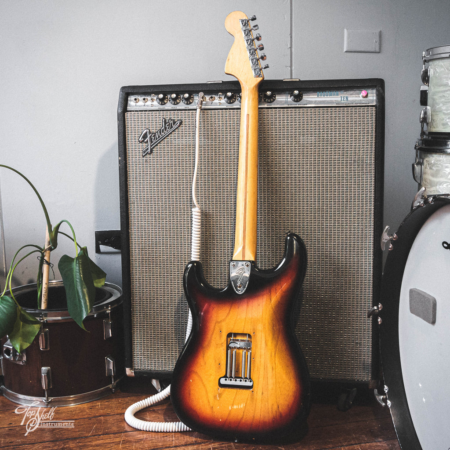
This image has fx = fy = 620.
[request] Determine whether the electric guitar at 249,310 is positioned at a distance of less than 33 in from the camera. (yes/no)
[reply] no
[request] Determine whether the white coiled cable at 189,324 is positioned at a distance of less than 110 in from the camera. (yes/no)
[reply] yes
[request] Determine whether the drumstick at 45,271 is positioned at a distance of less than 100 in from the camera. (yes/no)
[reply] yes
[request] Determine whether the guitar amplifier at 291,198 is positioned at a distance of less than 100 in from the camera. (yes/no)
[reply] yes
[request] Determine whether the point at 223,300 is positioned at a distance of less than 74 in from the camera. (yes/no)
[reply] yes
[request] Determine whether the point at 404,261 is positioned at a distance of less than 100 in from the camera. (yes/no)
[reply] yes
